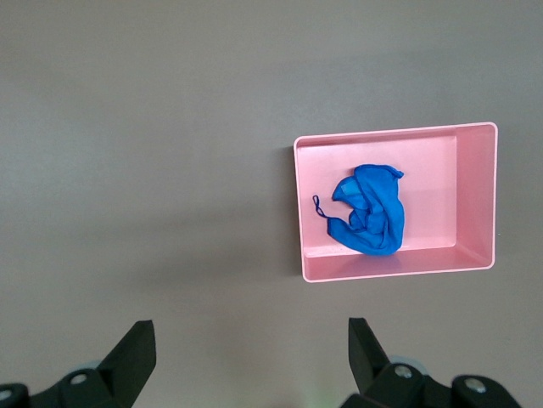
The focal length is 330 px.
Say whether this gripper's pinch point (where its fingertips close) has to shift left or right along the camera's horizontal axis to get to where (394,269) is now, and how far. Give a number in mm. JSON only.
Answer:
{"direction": "right", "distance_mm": 224}

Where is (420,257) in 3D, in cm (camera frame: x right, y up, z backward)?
(27.5, -9.7, -61.2)

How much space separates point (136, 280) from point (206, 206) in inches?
8.39

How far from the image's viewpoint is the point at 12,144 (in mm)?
625

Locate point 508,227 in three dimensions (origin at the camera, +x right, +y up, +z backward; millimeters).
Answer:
(461, -43, -637)

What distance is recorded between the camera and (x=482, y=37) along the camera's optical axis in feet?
1.916

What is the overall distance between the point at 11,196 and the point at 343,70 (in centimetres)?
68.5

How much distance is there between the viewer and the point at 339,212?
63.6 cm

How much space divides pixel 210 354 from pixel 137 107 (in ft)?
1.692

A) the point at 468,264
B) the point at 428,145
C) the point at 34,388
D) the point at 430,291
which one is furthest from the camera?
the point at 34,388

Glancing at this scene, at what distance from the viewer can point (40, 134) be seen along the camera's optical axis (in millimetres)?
621

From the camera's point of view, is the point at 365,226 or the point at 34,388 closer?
the point at 365,226

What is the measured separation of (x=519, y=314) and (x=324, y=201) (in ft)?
1.533

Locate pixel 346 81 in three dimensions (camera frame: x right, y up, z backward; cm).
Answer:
(13.4, 22.7, -59.9)

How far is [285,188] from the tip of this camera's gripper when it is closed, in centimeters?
47.8

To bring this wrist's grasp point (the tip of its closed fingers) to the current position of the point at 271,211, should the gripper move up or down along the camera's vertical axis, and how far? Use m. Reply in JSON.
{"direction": "up", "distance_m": 0.048}

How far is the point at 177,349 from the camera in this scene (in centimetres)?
68.7

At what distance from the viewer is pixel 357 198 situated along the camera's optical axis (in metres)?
0.611

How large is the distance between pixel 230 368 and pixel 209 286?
7.42 inches

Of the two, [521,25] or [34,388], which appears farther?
[34,388]

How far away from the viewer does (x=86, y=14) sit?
587mm

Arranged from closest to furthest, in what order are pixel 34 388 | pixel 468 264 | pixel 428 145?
1. pixel 468 264
2. pixel 428 145
3. pixel 34 388

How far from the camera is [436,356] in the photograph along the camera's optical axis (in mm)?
682

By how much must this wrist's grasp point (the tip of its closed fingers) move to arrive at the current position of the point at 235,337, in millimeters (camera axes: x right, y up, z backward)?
(-68, -216, -517)

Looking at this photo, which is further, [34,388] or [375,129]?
[34,388]

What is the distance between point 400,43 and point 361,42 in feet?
0.236

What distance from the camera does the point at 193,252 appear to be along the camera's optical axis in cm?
65.3
